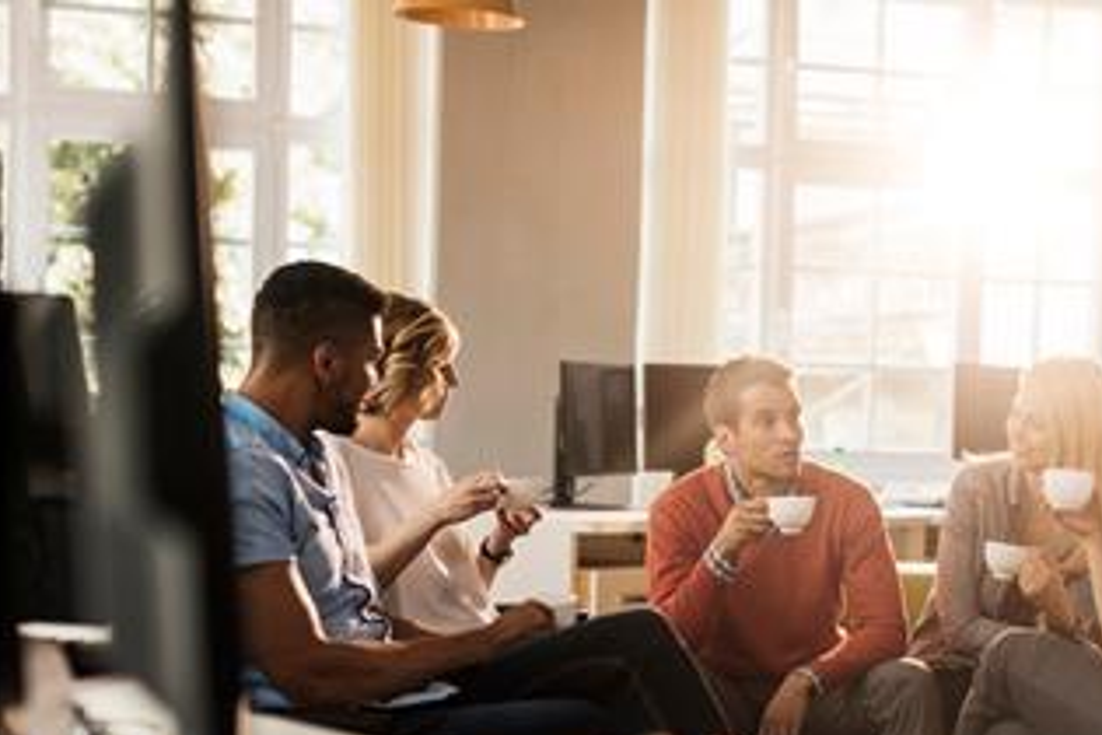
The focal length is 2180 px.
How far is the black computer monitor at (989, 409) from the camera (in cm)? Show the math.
Edge pixels: (984, 365), (984, 453)
Actual size ~ 31.8 cm
Apparent size = 453 - 365 = 88 px
Distance = focal length * actual size / apparent size = 2180 * 31.8 / 88 = 787.8 cm
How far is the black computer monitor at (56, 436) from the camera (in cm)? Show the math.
Edge pixels: (50, 293), (54, 622)
Actual size ~ 20.1 cm
Apparent size = sqrt((54 - 50)**2 + (622 - 293)**2) = 329 px
Distance = focal length * actual size / apparent size = 2180 * 20.1 / 329 = 133.2 cm
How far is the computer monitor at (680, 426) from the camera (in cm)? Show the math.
Edge pixels: (679, 364), (679, 474)
Actual size ~ 36.1 cm
Apparent size = 474 - 364 = 110 px
Distance = focal length * actual size / apparent size = 2180 * 36.1 / 110 = 715.4 cm
